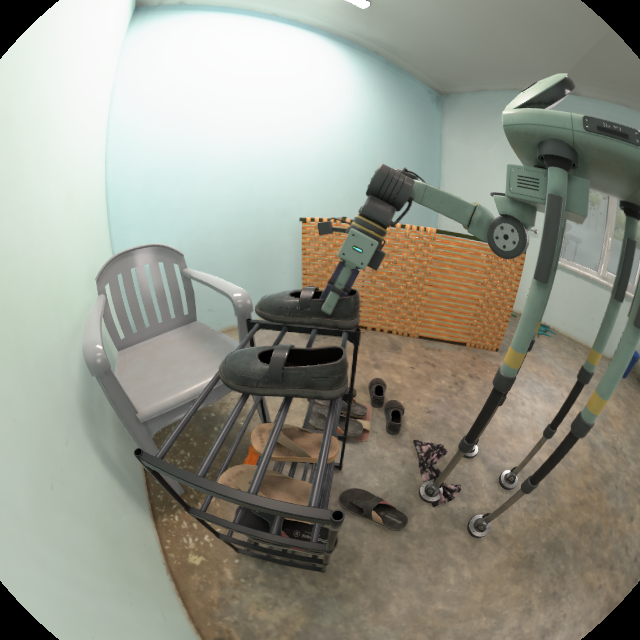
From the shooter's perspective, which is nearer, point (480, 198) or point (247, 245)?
point (247, 245)

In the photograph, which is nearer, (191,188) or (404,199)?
(404,199)

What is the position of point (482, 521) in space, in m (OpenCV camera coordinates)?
(0.557, 0.691, 0.521)

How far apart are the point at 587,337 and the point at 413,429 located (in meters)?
2.503

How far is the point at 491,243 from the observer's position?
0.496 metres

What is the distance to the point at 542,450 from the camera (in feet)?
2.504

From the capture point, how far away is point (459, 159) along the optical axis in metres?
2.316

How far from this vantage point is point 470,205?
1.693 ft

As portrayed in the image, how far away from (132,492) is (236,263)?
5.026ft

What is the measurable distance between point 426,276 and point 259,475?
5.268 feet

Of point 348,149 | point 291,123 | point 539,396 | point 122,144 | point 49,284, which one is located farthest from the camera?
point 348,149

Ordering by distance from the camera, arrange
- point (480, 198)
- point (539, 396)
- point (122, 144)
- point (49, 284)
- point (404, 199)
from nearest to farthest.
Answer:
point (404, 199)
point (49, 284)
point (122, 144)
point (539, 396)
point (480, 198)

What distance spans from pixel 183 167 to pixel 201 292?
2.876 feet

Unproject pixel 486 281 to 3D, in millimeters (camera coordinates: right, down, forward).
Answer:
(1132, -262, 1417)

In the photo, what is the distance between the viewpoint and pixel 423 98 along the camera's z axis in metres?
1.963

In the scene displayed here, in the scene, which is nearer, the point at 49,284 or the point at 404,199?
the point at 404,199

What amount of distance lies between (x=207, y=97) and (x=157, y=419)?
6.026ft

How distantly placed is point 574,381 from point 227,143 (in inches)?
120.66

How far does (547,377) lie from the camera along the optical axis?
1.248 meters

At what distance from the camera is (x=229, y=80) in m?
1.054

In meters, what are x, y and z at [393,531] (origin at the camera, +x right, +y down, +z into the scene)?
(0.248, 0.714, 0.600)

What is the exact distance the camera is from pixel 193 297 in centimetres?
100.9

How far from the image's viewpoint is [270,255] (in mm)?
1824
